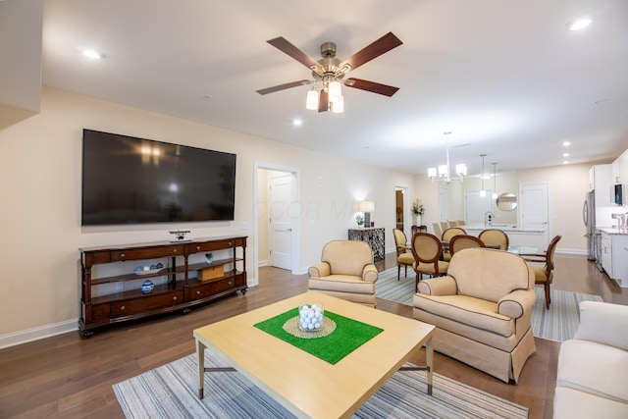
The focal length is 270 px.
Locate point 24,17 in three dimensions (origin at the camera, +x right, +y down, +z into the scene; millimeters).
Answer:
(-1576, -1046, 1452)

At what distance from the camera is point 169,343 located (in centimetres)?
278

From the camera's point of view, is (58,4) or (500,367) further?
(500,367)

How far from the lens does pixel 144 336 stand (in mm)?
2951

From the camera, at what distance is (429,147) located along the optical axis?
5.73 metres

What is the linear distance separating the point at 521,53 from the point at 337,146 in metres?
3.62

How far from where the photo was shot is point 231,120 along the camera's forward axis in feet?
13.2

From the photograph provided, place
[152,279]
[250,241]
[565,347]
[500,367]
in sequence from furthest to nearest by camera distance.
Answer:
[250,241]
[152,279]
[500,367]
[565,347]

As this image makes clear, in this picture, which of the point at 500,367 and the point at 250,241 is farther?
the point at 250,241

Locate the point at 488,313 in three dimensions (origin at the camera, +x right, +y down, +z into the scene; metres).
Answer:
(1.46, 0.87, 2.24)

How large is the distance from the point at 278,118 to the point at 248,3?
2.16 meters

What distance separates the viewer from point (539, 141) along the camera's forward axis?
5285mm

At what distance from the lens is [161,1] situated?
1760 millimetres

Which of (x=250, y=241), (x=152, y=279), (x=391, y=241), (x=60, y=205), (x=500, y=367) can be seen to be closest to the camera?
(x=500, y=367)

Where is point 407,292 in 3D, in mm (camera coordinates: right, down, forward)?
(1529, 1361, 4359)

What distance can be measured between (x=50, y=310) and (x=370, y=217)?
6578 mm

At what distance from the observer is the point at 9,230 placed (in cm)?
275

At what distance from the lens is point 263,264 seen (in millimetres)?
6621

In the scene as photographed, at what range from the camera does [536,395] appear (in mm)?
1967

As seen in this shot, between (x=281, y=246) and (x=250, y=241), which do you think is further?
(x=281, y=246)

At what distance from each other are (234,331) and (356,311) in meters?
1.06

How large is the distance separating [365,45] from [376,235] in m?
5.61

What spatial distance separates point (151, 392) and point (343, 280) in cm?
217
